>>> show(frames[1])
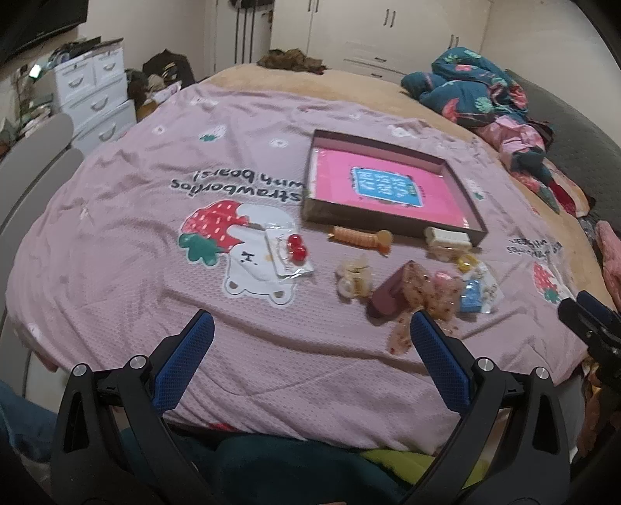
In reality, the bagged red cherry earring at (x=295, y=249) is 4 centimetres wide.
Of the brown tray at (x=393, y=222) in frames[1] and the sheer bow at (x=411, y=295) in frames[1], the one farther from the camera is the brown tray.
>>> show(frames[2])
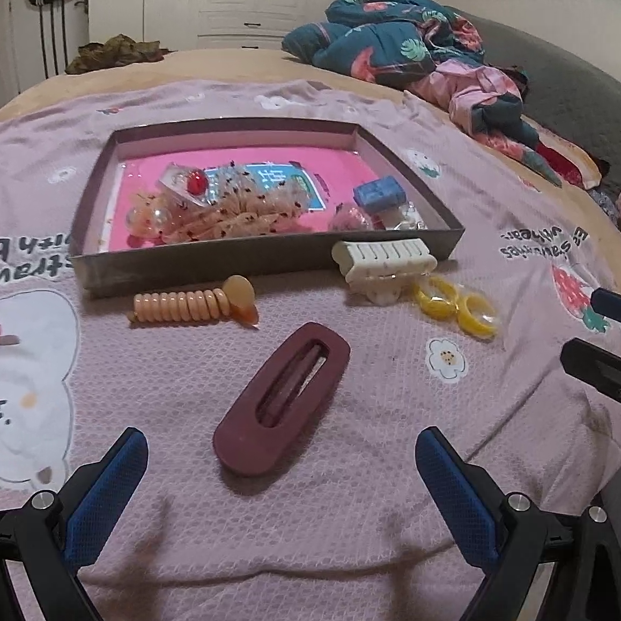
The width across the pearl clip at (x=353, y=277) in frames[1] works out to 4 centimetres.
